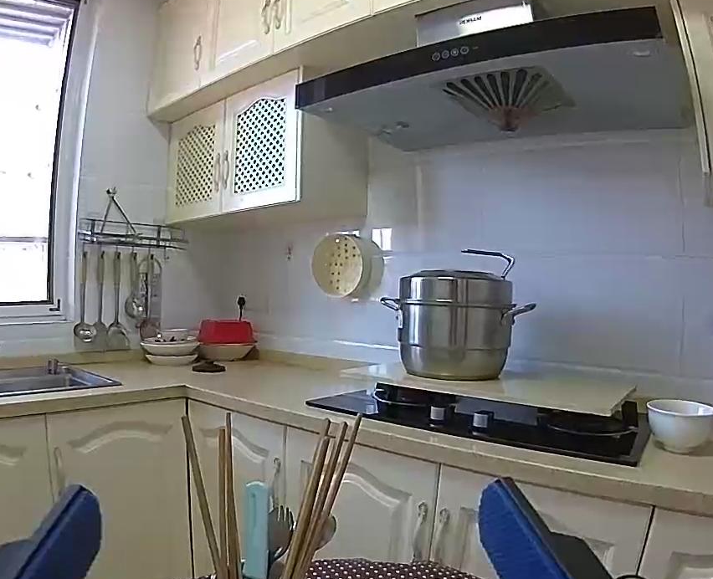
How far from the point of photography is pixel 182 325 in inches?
77.71

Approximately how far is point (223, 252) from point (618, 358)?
5.134 feet

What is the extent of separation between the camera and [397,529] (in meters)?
0.949

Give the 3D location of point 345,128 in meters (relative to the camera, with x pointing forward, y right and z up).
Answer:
(1.622, -0.027, 0.521)

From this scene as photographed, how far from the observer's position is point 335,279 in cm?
174.4

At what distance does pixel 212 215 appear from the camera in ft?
5.705

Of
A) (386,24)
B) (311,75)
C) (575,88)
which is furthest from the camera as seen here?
(311,75)

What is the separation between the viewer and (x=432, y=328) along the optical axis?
1.158 metres

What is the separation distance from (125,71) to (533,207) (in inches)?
61.23

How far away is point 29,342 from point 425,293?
1302 millimetres

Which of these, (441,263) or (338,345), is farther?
(338,345)

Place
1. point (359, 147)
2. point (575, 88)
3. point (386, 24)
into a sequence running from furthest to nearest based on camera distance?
1. point (359, 147)
2. point (386, 24)
3. point (575, 88)

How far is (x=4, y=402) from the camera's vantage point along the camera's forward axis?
38.08 inches

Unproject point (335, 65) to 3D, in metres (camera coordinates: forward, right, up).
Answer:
(1.462, -0.048, 0.676)

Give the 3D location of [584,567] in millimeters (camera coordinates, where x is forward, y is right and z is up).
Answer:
(85, 47, -53)

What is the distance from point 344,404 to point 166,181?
123.8cm

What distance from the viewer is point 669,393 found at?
3.644 feet

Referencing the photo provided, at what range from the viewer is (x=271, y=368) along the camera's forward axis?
1763 mm

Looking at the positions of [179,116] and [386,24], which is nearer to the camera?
[386,24]

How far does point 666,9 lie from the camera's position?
880mm

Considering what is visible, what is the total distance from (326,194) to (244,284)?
67.6 cm

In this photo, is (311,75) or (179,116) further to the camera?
(179,116)

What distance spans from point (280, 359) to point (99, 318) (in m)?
0.696
